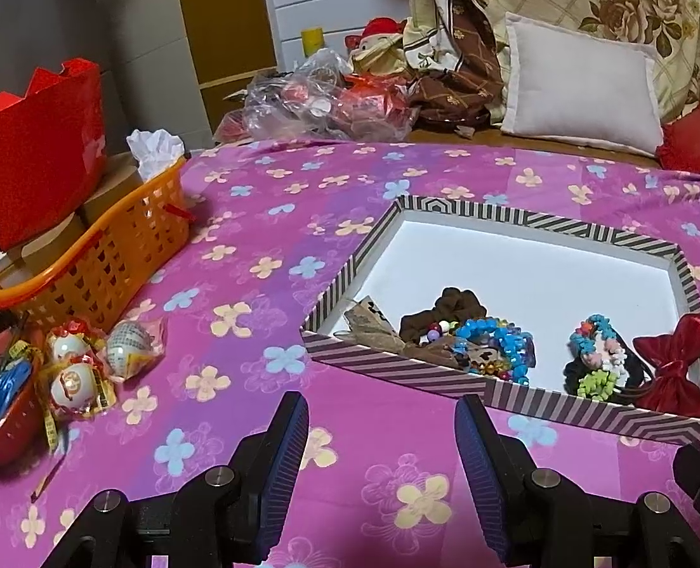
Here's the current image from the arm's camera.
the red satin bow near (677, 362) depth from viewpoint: 0.220 m
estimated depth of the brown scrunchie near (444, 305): 0.312 m
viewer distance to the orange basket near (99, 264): 0.380 m
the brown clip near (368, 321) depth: 0.310 m
